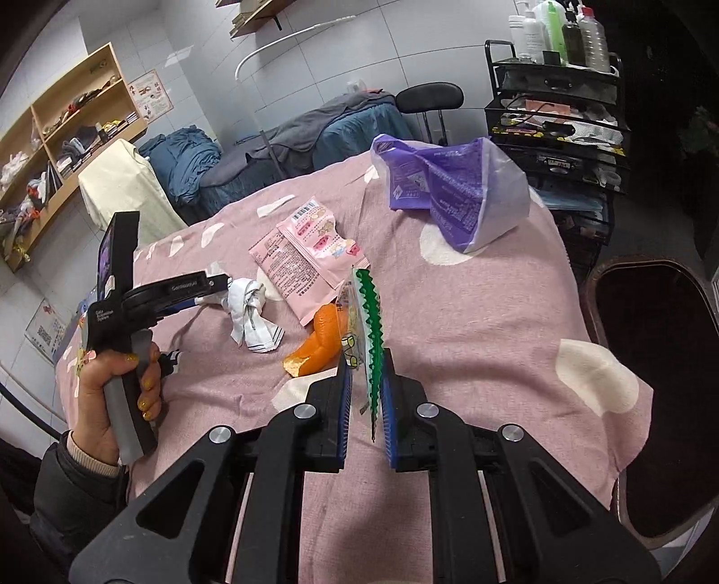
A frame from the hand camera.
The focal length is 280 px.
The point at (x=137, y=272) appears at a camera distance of 66.3 centimetres.
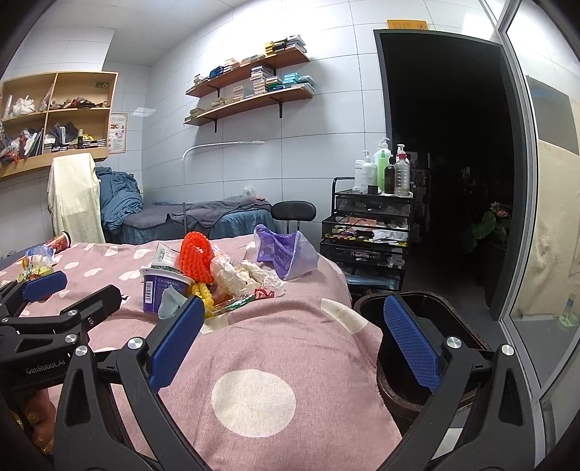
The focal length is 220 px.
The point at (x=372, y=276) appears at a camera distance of 87.3 centimetres.
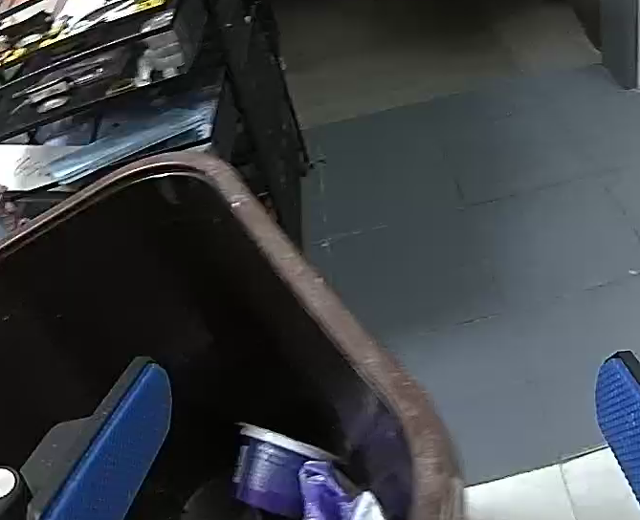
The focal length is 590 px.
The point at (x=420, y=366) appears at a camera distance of 95.2 centimetres.
